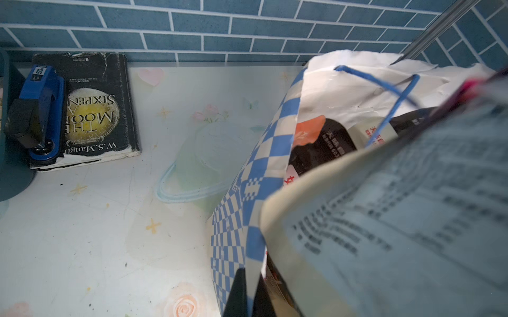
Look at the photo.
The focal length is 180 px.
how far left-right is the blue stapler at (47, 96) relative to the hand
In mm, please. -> 314 to the left
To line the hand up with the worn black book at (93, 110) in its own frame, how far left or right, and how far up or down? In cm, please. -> 27.9 to the left, then 3.3 up
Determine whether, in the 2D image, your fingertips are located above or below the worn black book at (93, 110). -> below
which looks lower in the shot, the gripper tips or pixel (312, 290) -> pixel (312, 290)
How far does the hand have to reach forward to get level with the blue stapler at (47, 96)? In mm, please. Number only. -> 234
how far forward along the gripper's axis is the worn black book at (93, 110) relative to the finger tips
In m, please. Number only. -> 0.271
